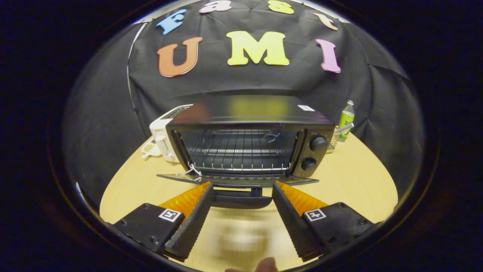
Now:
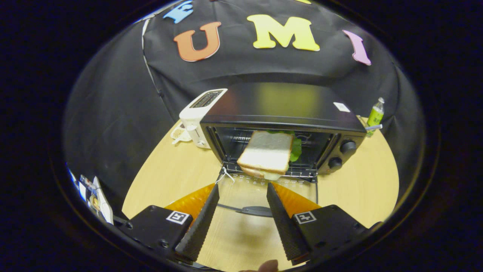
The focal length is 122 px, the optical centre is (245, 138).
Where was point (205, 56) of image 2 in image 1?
[182, 72]
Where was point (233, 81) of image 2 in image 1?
[204, 96]
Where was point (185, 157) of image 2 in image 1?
[154, 171]
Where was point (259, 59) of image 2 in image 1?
[232, 76]
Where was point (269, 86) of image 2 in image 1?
[239, 97]
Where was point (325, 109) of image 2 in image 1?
[291, 111]
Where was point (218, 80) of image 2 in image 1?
[191, 97]
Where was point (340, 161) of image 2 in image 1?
[314, 161]
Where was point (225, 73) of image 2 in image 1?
[198, 90]
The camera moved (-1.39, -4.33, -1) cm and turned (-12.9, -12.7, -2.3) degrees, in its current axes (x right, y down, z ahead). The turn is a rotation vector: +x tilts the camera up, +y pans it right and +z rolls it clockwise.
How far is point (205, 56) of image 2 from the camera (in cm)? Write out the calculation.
Match in image 1: (182, 72)
Lens distortion: too large to triangulate
Depth by eye ~ 48.9 cm
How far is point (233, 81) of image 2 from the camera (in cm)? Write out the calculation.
Match in image 1: (204, 96)
Lens distortion: too large to triangulate
Depth by eye ~ 58.7 cm
